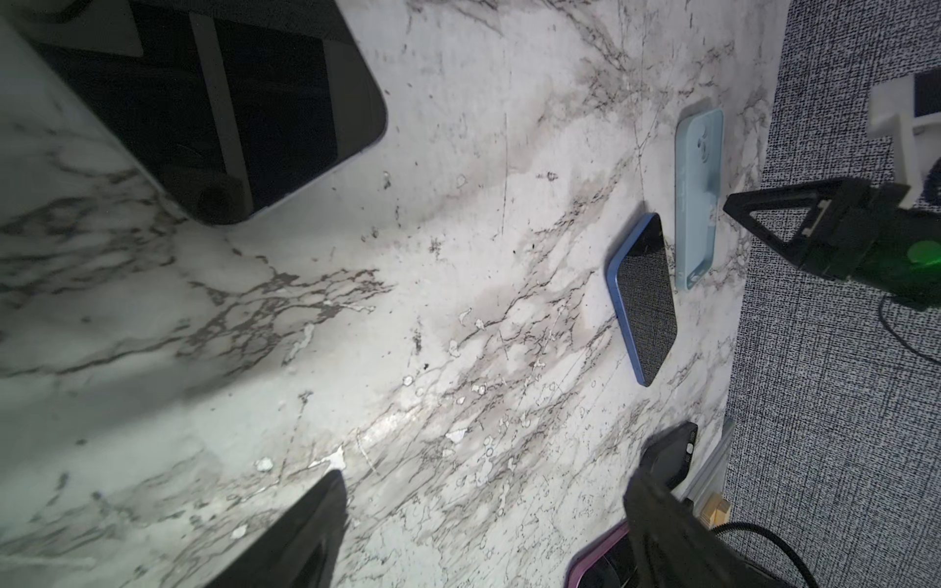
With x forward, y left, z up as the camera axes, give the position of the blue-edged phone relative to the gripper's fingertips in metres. 0.162, -0.122, 0.072
